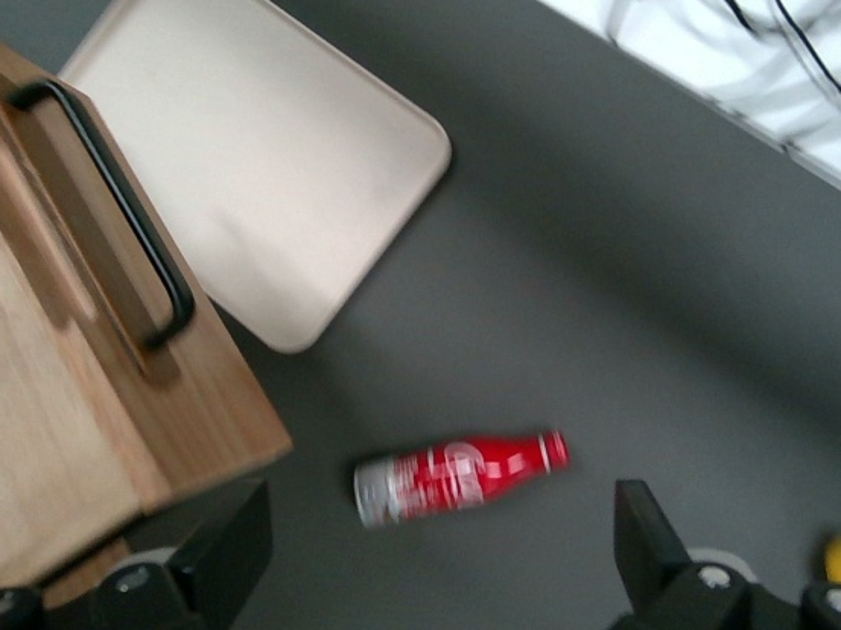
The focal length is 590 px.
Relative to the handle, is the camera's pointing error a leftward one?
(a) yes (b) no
b
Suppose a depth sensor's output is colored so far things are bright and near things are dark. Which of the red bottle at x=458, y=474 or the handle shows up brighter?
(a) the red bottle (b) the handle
a
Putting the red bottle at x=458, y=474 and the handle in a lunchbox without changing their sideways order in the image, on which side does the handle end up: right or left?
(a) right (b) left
b
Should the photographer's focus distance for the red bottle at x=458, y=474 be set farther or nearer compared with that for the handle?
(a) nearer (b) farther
b
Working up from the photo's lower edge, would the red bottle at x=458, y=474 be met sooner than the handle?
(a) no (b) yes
b
